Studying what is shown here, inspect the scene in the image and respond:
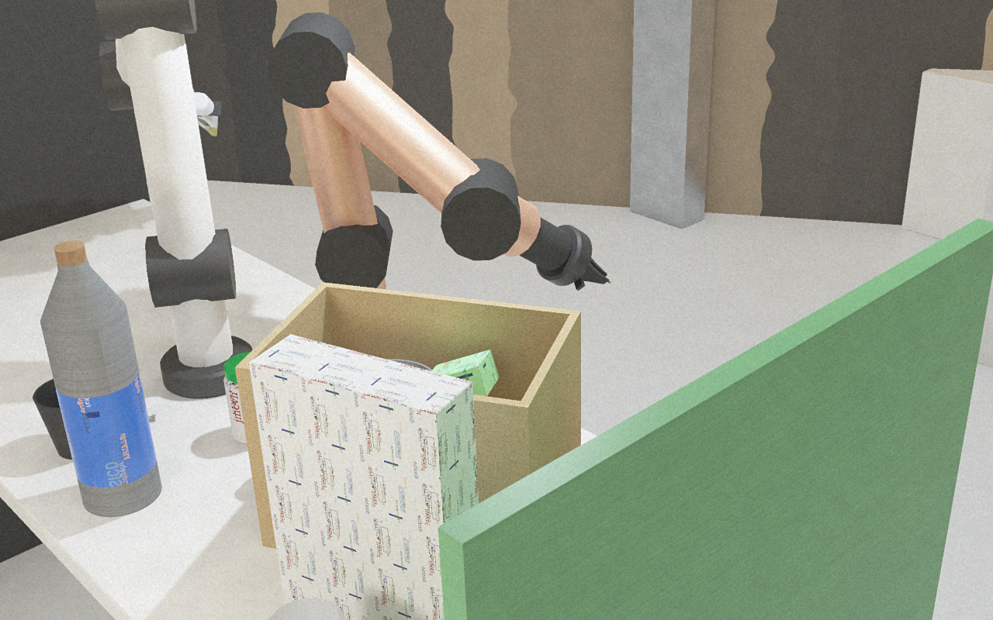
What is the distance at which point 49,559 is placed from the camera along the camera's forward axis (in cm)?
222.9

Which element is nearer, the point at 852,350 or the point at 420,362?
the point at 852,350

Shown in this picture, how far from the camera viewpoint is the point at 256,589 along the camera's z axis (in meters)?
1.18

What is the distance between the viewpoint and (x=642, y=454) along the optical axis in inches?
27.34

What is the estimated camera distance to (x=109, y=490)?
128.4 centimetres

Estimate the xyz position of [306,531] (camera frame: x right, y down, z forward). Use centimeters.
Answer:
(-17.1, 20.0, 104.9)

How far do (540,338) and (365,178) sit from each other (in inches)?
15.39

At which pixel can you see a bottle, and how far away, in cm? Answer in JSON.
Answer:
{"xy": [99, 388], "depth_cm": 122.9}

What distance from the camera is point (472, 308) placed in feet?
4.13

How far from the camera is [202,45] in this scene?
3.86 m

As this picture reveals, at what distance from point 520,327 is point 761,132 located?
8.056ft

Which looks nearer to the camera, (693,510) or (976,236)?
(693,510)

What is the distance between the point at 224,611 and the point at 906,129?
2808 mm

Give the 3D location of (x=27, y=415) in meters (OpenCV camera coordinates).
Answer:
(-0.605, 0.136, 1.503)

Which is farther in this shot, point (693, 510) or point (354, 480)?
point (354, 480)

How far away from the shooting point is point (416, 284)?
3.27 m

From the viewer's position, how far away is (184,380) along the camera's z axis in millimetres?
1510

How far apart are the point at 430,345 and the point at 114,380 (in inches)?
13.34
